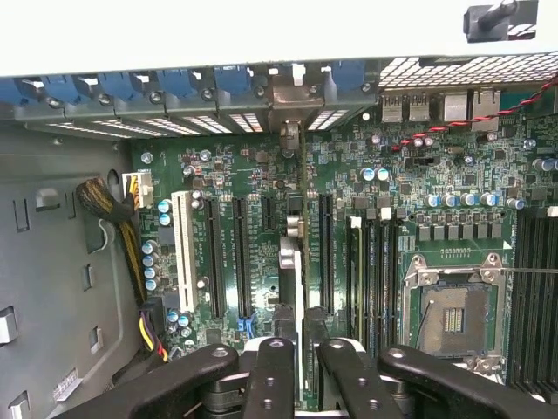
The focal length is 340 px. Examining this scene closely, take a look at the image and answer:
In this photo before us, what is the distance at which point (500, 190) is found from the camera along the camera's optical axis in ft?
0.81

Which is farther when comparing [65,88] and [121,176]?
[121,176]

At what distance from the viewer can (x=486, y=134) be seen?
0.757 ft

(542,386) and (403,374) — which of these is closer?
(403,374)

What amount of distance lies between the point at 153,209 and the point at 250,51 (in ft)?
0.60

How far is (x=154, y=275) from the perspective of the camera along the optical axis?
0.820 ft

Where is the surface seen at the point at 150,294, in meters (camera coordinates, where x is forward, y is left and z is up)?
(0.258, 0.096, -0.061)

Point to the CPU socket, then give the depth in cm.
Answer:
[453, 319], 25.8 cm

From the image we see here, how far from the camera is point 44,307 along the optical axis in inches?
6.30

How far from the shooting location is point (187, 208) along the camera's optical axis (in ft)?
0.79

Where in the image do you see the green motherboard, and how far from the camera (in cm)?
(436, 175), 24.4 cm

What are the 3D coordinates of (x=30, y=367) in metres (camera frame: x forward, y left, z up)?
(0.150, 0.110, -0.068)

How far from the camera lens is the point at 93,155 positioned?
0.676 ft

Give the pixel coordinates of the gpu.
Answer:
(294, 263)

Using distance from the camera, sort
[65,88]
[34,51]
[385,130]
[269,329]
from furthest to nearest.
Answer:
[269,329] → [385,130] → [65,88] → [34,51]

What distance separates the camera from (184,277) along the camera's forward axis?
244mm

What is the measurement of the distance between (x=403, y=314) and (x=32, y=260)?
23.7 cm

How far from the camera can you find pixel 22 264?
148 mm

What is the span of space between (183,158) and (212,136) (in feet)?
0.09

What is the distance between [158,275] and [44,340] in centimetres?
9.7
